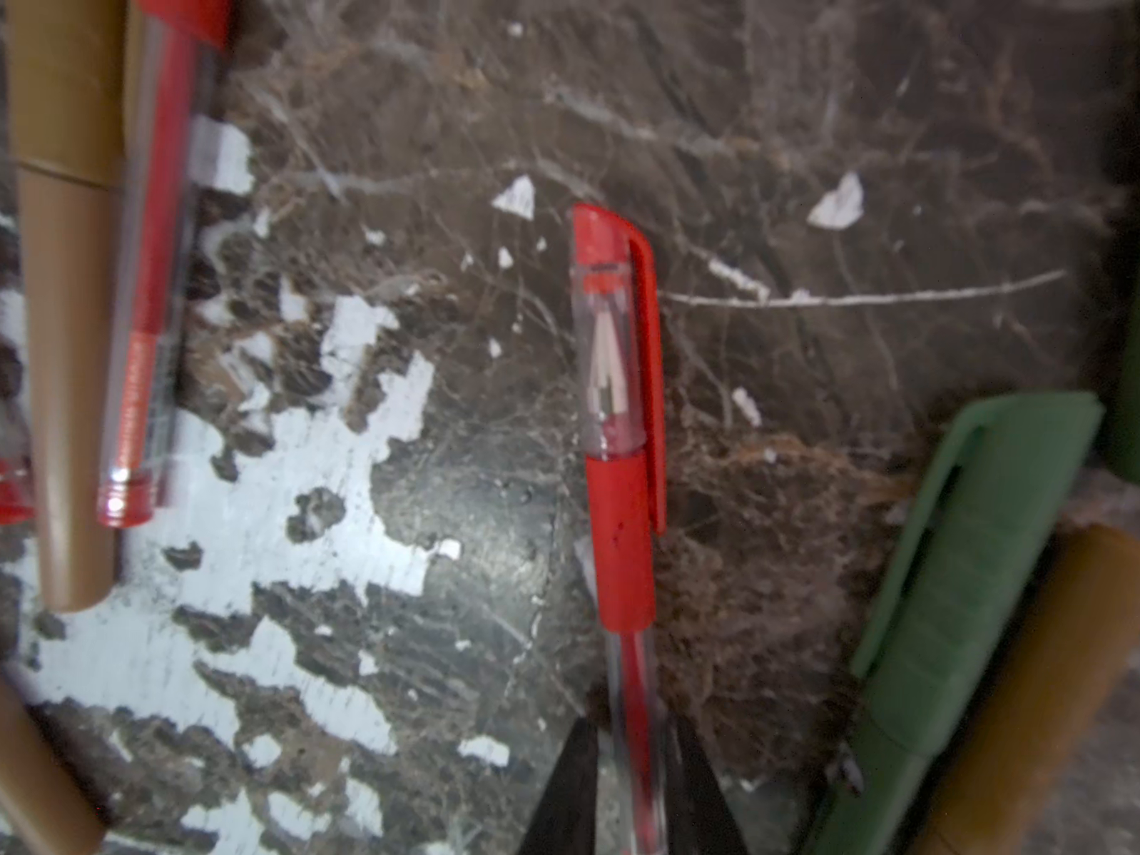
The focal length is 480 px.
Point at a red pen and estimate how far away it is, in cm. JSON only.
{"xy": [611, 251], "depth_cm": 7.5}
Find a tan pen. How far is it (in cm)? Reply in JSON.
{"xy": [64, 61], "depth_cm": 7.4}
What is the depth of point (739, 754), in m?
0.097
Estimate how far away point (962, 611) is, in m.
0.075
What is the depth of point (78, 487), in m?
0.093
